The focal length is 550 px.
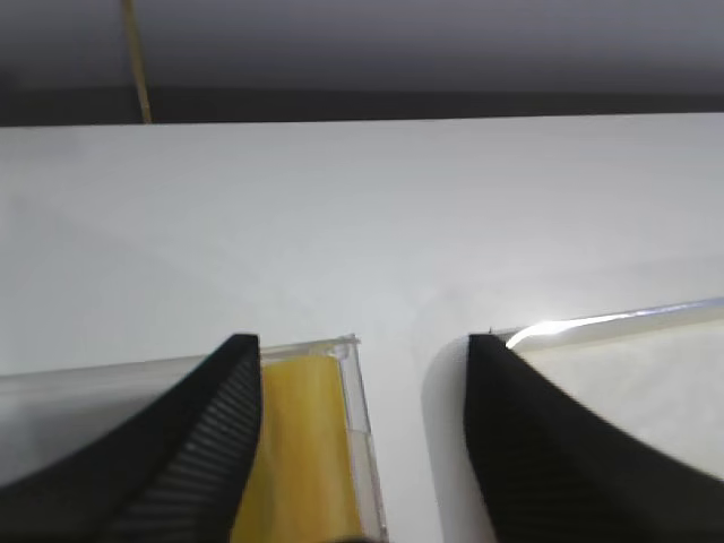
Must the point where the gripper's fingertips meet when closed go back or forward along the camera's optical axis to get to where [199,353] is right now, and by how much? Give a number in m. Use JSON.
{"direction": "forward", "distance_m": 0.106}

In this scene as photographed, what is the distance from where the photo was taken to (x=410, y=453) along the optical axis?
0.240m

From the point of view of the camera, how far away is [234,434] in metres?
0.099

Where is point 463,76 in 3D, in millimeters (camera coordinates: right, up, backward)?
(56, 95, -311)

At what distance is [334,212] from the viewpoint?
25.7 cm

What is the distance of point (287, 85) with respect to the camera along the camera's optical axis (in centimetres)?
29.4

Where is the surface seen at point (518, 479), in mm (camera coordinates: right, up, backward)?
(25, -37, -88)

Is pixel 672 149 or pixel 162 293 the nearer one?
pixel 162 293

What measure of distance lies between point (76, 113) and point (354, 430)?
0.194 meters

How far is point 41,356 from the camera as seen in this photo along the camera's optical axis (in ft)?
0.695

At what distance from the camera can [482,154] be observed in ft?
0.939

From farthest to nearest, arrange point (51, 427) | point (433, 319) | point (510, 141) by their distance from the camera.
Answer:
point (510, 141)
point (433, 319)
point (51, 427)

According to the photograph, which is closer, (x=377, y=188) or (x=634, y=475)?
(x=634, y=475)

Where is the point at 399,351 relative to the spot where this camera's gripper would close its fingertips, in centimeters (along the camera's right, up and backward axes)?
(1.5, -2.0, -12.8)

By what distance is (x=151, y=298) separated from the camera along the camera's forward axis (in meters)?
0.227

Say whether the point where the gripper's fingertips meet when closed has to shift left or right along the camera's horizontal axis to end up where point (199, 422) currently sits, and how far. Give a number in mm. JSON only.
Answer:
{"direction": "left", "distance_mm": 25}

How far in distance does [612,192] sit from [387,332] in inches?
5.93

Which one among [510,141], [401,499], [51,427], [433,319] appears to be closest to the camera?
[51,427]

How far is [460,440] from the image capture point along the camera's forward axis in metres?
0.247

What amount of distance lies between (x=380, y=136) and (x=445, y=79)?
66 mm

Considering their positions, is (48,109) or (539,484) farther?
(48,109)

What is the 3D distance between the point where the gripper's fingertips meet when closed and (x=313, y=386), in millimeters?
65

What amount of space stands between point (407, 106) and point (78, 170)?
174 millimetres

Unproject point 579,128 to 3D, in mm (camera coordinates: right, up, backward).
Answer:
(119, 65, -306)

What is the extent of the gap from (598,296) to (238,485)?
231mm

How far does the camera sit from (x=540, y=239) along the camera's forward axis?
28.3 centimetres

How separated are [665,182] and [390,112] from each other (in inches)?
6.27
